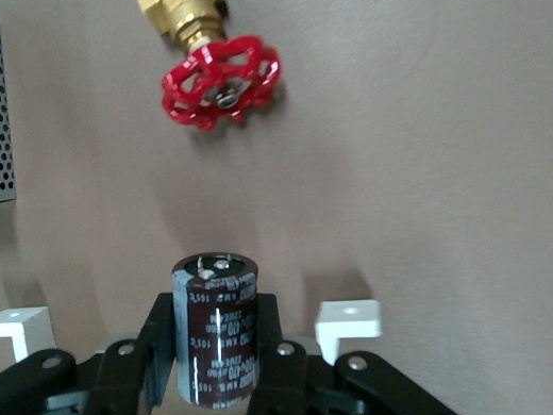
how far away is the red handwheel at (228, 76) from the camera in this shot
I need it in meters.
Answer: Approx. 0.154 meters
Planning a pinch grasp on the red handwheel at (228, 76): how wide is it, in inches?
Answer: Approx. 1.9 inches
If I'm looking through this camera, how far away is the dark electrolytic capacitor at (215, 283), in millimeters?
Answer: Approx. 130 millimeters
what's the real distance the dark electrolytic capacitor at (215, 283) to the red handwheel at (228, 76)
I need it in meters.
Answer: Approx. 0.075 meters
